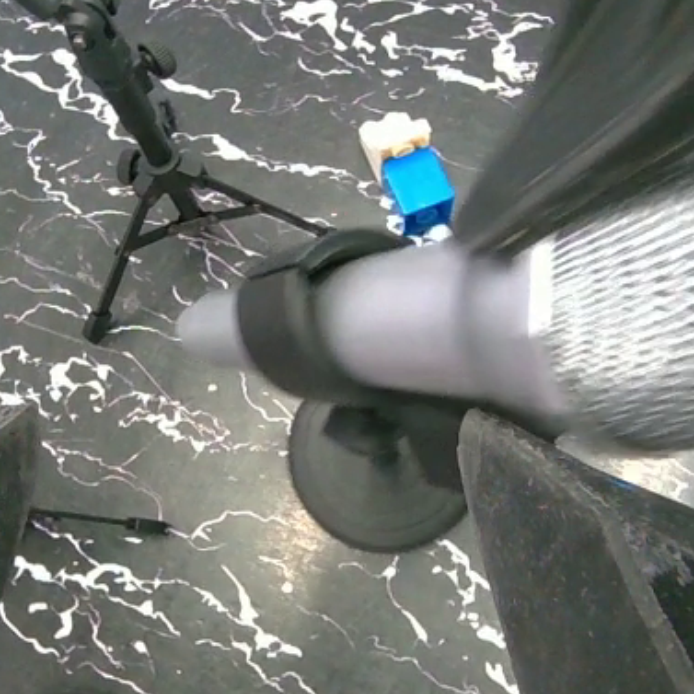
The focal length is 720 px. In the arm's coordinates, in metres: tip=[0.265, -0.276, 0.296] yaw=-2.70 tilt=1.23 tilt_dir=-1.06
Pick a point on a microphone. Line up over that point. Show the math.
Microphone: pixel (685, 319)
Going straight down, the gripper lands at: (336, 539)
Error right in the picture ~ 0.068 m
Error up in the picture ~ 0.000 m
Picture right, in the arm's axes = (cos(yaw), sin(yaw)) = (cos(-2.70), sin(-2.70)) = (-0.904, -0.427)
Picture up, in the arm's axes = (-sin(yaw), cos(yaw)) = (0.427, -0.904)
Move = error right * picture right + error up * picture up = 0.068 * (-0.904, -0.427) + 0.000 * (0.427, -0.904) = (-0.061, -0.029) m
Goal = tip + move = (0.265, -0.276) + (-0.061, -0.029) = (0.204, -0.305) m
Distance to move = sqrt((-0.061)**2 + (-0.029)**2) = 0.068 m
Already lined up (within 0.02 m)? 0.068 >= 0.02, so no
